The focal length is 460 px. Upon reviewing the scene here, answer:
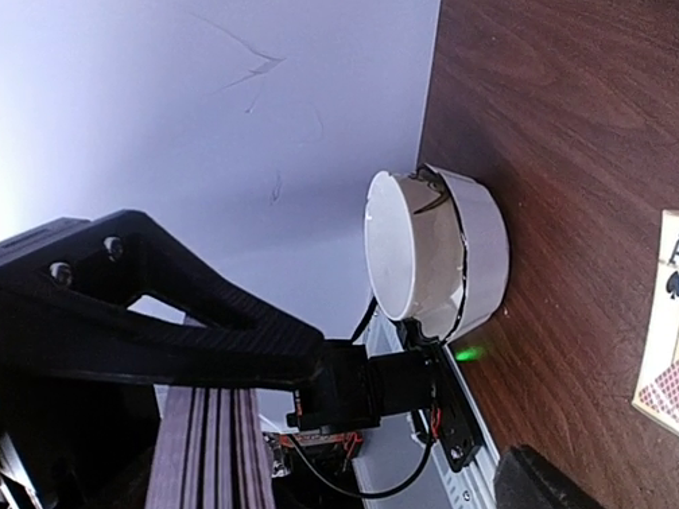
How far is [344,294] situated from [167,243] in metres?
0.534

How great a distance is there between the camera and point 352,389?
1.309 ft

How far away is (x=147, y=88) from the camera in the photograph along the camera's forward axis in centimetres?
42.2

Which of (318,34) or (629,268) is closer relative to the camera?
(629,268)

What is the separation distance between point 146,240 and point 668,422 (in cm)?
21.6

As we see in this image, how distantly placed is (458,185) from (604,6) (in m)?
0.161

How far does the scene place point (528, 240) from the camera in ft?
0.950

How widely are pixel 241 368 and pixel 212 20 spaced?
406 millimetres

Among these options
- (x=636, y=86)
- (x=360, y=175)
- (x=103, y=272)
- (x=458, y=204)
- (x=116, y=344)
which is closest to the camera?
(x=116, y=344)

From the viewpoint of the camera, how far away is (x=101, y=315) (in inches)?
3.42

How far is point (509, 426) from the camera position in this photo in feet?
1.059

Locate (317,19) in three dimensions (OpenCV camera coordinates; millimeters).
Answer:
(-21, -230, 407)

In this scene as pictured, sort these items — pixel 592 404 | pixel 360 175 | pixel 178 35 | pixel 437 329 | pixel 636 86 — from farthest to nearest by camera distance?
pixel 360 175
pixel 178 35
pixel 437 329
pixel 592 404
pixel 636 86

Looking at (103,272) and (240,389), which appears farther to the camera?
(103,272)

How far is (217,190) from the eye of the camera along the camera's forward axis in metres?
0.513

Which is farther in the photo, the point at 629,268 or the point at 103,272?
the point at 629,268

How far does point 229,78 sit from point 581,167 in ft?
1.141

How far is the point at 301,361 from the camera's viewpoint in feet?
0.307

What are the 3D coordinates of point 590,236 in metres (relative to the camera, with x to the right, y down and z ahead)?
(0.140, -0.009, 0.229)

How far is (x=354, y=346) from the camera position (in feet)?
1.405

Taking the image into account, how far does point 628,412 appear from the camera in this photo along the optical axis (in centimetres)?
20.2

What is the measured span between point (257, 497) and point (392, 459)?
2.086 feet

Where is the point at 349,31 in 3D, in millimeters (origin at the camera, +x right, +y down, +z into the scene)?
(11, -221, 419)
